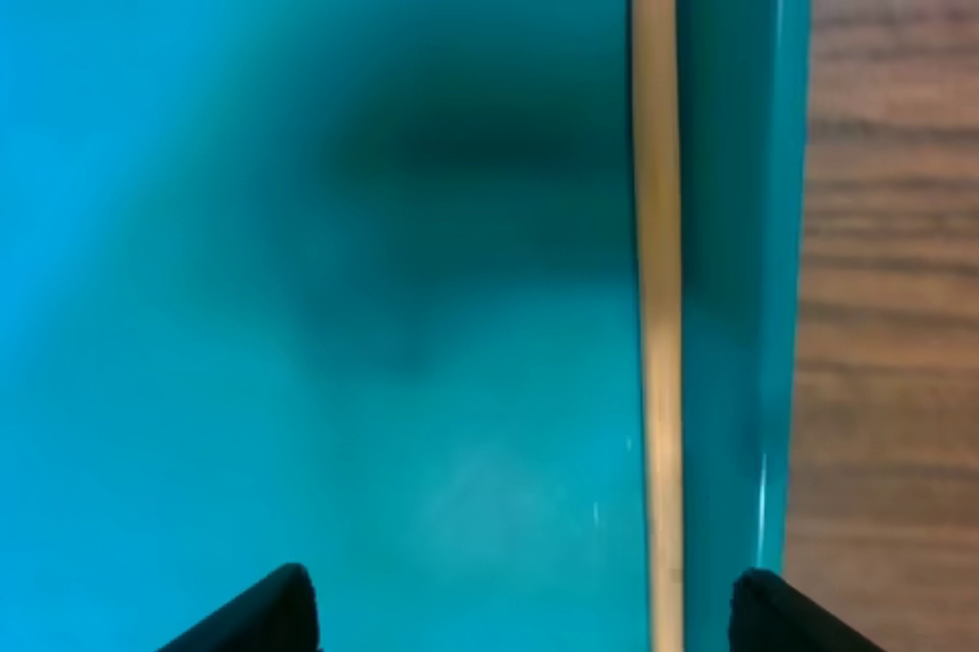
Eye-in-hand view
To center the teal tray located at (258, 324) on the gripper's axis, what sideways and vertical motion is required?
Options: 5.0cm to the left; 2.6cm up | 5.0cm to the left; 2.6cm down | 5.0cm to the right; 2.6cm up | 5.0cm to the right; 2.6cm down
5.0cm to the left; 2.6cm up
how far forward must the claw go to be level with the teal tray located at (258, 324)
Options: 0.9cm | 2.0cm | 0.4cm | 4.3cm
4.3cm
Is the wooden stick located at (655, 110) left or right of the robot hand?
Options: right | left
right
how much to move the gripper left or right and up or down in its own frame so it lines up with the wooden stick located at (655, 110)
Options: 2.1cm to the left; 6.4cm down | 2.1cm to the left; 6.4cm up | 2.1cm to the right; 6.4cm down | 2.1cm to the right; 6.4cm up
2.1cm to the right; 6.4cm up
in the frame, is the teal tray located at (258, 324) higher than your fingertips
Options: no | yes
yes
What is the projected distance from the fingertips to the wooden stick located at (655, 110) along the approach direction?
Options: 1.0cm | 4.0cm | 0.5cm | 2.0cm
4.0cm
